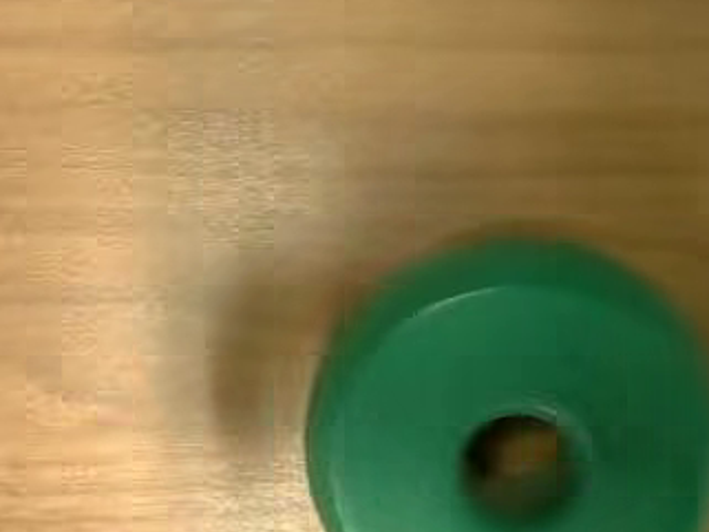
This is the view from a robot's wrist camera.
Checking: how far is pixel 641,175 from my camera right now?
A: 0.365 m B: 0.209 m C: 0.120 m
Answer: C: 0.120 m
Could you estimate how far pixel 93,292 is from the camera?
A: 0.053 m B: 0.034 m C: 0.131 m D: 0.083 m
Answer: C: 0.131 m
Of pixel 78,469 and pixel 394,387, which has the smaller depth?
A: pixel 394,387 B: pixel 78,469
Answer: A: pixel 394,387
